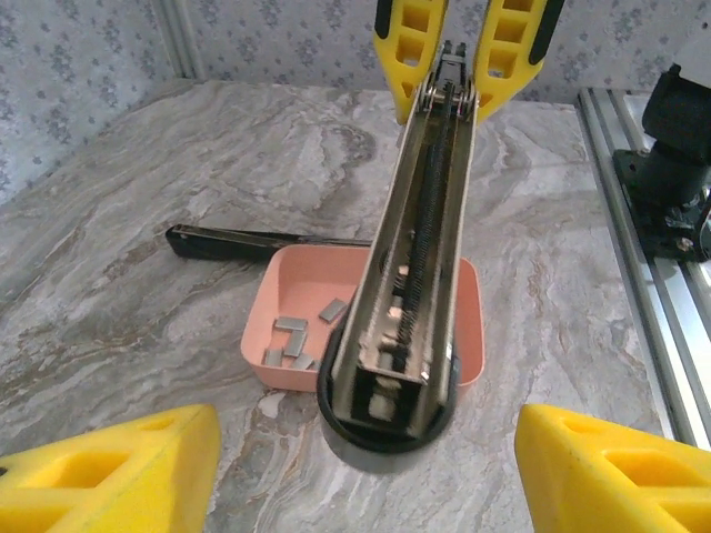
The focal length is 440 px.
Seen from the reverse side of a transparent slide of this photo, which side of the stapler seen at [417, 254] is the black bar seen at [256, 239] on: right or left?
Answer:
right
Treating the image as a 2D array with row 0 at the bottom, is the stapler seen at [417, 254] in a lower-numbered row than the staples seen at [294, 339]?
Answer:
no
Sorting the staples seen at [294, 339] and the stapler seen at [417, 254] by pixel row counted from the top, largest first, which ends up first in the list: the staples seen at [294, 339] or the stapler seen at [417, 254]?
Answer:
the staples
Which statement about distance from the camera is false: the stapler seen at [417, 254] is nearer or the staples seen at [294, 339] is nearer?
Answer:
the staples is nearer
